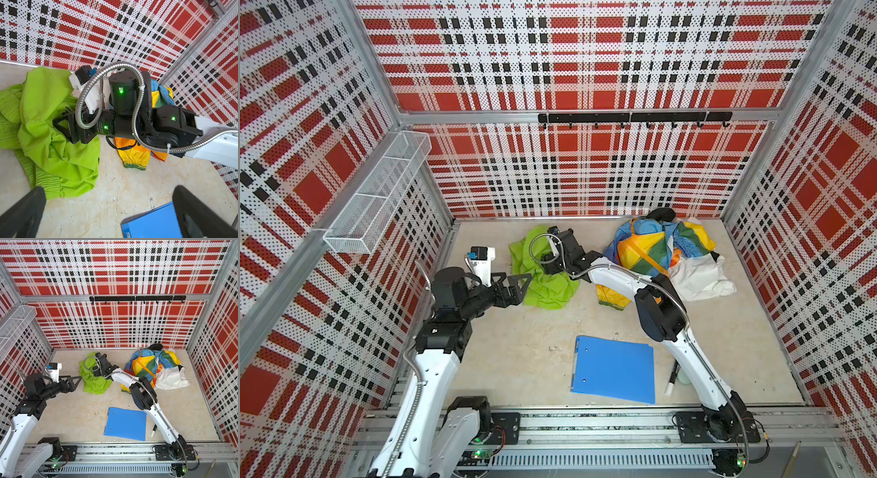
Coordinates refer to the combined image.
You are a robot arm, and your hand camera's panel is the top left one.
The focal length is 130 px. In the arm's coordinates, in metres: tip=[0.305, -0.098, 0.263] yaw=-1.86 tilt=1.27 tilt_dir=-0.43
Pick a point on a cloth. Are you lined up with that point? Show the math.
Cloth: pixel (43, 115)
Where the gripper would land if lowered vertically: (51, 234)
Gap right in the picture ≈ -0.080 m
Gap up in the picture ≈ 0.164 m
Picture right, in the arm's axes = (cos(yaw), sin(yaw)) = (cos(-1.86), sin(-1.86)) = (-0.285, -0.958)
Picture up, in the arm's axes = (-sin(yaw), cos(yaw)) = (0.958, -0.285)
Move = gap right · picture right + gap up · picture up = -0.080 · (-0.285, -0.958) + 0.164 · (0.958, -0.285) = (0.180, 0.030) m
Target = tip + move = (0.305, -0.098) + (0.180, 0.030) = (0.485, -0.068) m
Distance to move = √(0.180² + 0.030²) = 0.182 m
Lined up (within 0.02 m)? 0.182 ≥ 0.02, so no
